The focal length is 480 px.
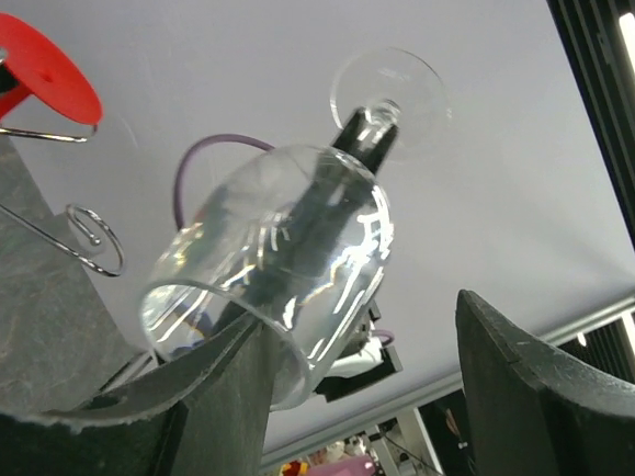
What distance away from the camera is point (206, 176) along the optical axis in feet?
2.851

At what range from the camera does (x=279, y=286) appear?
0.457ft

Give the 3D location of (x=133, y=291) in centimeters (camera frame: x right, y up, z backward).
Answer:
(-33.1, -9.7, -90.8)

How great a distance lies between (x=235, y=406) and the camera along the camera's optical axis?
93mm

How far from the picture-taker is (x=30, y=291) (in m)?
0.724

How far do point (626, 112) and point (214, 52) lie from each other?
2.546 m

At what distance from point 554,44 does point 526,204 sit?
0.288 m

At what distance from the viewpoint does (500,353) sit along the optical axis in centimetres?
8.9

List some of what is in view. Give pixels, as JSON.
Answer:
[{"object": "wine glass", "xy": [279, 258]}]

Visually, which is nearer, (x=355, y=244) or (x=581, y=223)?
(x=355, y=244)

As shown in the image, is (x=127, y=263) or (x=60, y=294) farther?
(x=127, y=263)

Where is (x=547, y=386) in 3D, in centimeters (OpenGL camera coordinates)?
(3.6, -2.3, -7.0)

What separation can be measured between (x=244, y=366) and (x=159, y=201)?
83.1cm

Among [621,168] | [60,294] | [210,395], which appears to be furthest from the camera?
[621,168]

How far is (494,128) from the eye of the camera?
32.36 inches

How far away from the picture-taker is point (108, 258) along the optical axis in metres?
0.898

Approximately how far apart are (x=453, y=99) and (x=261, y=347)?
79.8 centimetres

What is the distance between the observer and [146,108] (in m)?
0.857
